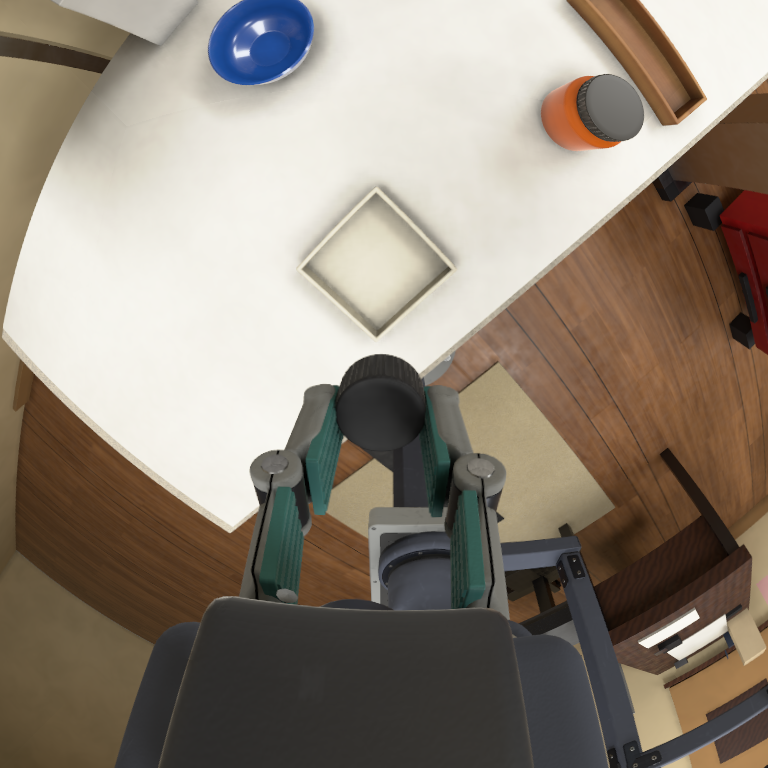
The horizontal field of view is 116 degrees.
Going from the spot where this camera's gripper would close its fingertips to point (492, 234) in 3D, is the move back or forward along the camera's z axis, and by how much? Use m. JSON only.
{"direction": "forward", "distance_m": 0.251}

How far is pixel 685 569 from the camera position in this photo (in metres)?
1.203

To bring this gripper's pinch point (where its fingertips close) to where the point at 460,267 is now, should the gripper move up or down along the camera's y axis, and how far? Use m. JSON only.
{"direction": "up", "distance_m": 0.148}

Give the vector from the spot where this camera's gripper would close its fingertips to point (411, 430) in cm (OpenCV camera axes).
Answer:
(1.1, -0.2, -0.2)

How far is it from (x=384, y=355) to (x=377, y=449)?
3.4 centimetres

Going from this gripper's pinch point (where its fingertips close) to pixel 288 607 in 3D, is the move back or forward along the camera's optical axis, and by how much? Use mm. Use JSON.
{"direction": "back", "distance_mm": 103}

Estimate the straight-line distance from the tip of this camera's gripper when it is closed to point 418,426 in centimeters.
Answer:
1.4

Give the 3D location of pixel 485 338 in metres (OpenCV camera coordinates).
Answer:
(0.374, -0.168, 1.362)

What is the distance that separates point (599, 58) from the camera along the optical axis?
269mm

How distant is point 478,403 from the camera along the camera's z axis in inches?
58.23

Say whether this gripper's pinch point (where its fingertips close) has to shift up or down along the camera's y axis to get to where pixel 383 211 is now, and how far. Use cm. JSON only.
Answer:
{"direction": "up", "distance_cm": 20.0}

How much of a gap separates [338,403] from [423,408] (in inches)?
1.14

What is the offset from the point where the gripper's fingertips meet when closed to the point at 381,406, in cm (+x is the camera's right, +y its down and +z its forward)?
(0.0, -1.0, -0.7)

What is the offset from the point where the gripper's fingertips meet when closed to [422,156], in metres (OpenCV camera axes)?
(0.041, -0.255, 0.212)

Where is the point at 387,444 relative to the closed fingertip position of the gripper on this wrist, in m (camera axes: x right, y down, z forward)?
(0.003, 0.004, 0.001)

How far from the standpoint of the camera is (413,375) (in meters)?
0.135

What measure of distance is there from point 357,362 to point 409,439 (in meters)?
0.034

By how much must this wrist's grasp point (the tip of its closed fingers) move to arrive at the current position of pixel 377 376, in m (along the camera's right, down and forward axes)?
(-0.001, -0.020, -0.012)

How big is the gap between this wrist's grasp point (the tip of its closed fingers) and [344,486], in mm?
1654

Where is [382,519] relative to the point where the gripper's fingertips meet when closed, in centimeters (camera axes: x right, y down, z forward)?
(0.0, 14.1, 29.4)
